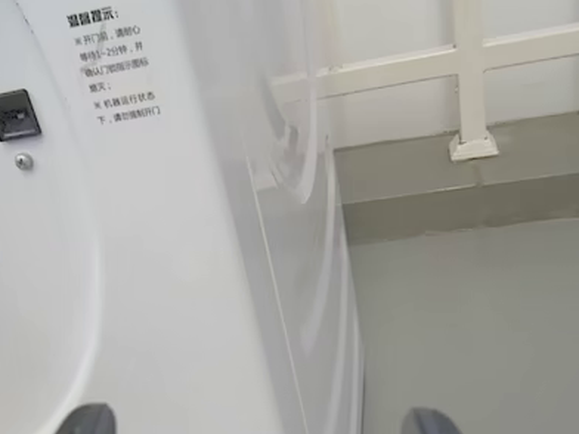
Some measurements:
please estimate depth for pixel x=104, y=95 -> 308 mm.
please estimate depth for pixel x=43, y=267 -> 371 mm.
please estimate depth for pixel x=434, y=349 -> 855 mm.
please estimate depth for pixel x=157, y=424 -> 383 mm.
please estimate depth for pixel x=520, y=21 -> 1093 mm.
